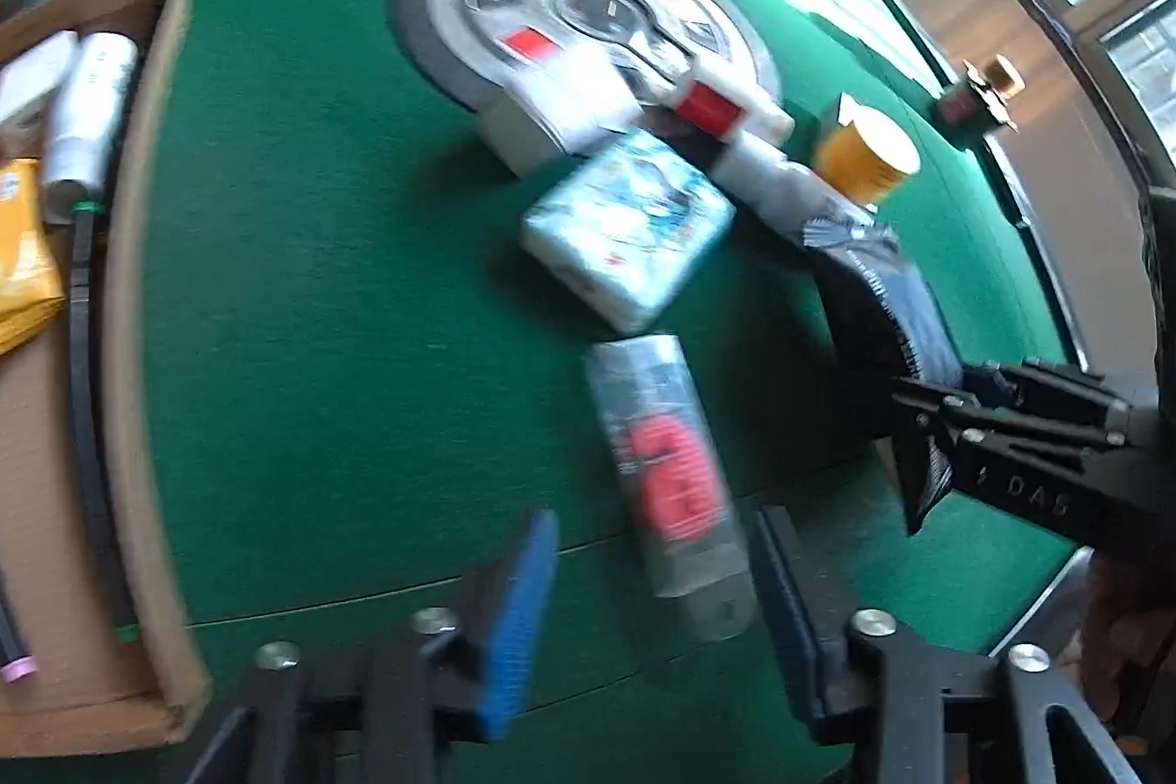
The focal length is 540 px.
Input: Counting objects from the left edge of the photo, would the packet @ (878, 310) be counted before the round grey dial @ (586, 18)?
Output: no
Input: If you cut the photo vertically between the packet @ (878, 310) and the light blue tissue pack @ (627, 227), would the light blue tissue pack @ (627, 227) be on the right-hand piece?
Output: no
Input: Which direction, left or right, would you tug the small dark bottle @ (979, 93) to get it nearer the middle of the image?
Output: left
Input: Would it be wrong to say the small dark bottle @ (979, 93) is in the left half of the picture?
Output: yes
